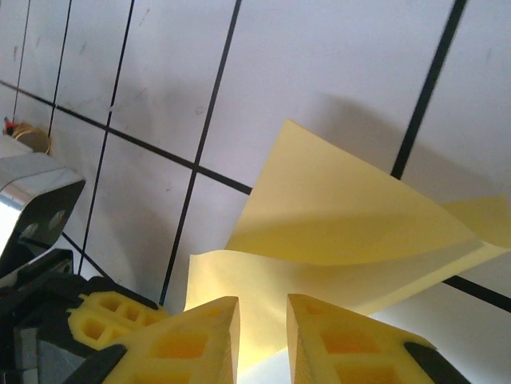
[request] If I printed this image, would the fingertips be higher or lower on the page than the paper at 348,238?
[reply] lower
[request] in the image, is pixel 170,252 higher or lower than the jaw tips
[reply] higher
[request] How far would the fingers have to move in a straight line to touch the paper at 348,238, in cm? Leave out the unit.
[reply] 4.6
